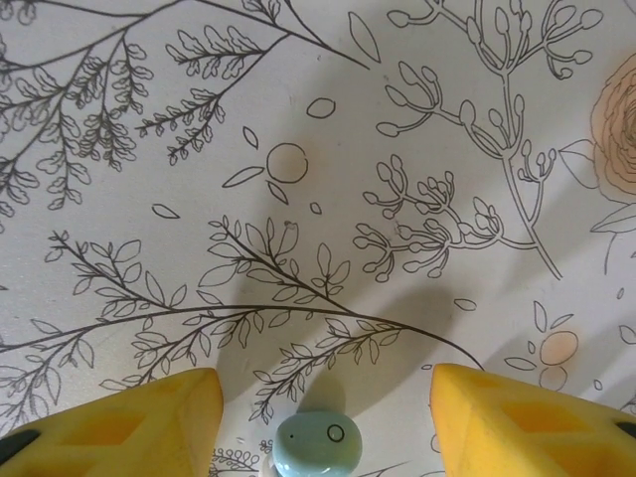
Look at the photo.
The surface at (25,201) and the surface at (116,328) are 3.2cm apart.
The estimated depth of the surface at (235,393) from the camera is 9.4cm.
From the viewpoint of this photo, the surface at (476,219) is 9.7cm away.
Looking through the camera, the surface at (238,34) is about 7.7cm away.
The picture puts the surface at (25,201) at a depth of 7.6cm.
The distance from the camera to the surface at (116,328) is 8.5cm.
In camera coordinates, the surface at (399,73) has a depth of 8.5cm.
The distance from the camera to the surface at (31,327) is 8.2cm.
